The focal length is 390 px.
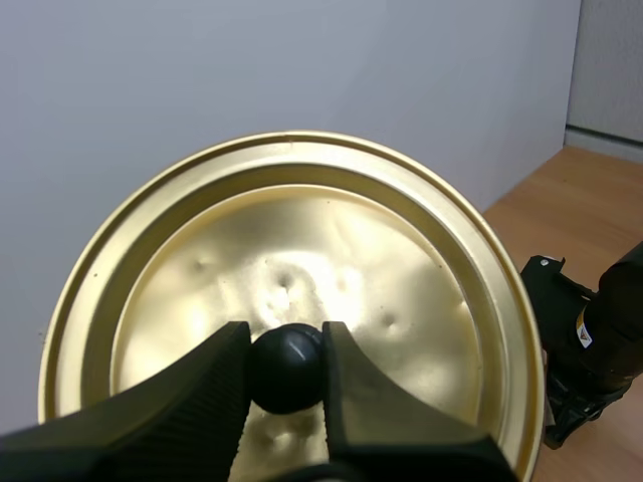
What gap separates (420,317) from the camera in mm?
147

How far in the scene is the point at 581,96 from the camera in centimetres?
64.6

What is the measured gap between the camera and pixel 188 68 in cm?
30.6

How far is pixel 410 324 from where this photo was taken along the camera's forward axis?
0.147 m

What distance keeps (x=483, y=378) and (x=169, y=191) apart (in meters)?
0.134

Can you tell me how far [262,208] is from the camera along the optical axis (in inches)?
6.07

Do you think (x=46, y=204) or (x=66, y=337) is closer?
(x=66, y=337)

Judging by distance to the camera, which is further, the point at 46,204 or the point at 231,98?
the point at 231,98

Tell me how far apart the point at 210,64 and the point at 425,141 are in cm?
29.8

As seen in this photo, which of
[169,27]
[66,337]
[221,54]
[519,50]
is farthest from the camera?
[519,50]

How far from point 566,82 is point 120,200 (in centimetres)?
68.2

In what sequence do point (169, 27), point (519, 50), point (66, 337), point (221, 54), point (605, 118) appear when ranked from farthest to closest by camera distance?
point (605, 118) > point (519, 50) > point (221, 54) > point (169, 27) > point (66, 337)

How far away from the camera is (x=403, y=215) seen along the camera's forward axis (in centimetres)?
15.1

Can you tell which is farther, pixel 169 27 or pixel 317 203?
pixel 169 27

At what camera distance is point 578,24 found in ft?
1.902

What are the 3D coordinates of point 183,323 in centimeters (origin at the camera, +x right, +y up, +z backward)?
(-5.5, -3.2, -14.7)

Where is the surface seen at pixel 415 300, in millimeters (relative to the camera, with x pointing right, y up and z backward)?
(33, -23, -148)

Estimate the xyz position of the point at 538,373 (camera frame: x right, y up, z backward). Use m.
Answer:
(0.070, -0.044, -0.129)

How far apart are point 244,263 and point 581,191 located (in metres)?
0.668

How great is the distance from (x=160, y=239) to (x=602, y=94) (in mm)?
726

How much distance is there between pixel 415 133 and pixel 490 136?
0.540ft

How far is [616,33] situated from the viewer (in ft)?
1.813

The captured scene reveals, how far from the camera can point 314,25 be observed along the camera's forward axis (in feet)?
1.156
